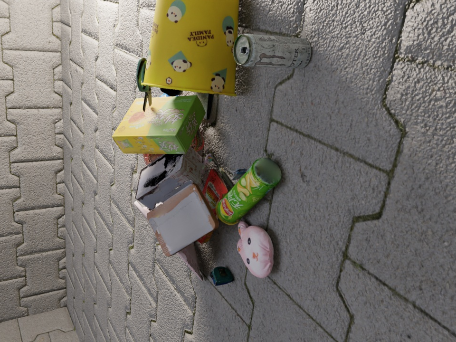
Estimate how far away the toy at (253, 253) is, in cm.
104.1
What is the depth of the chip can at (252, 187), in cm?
101.6
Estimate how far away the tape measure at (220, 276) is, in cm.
117.9
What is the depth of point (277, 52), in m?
0.796
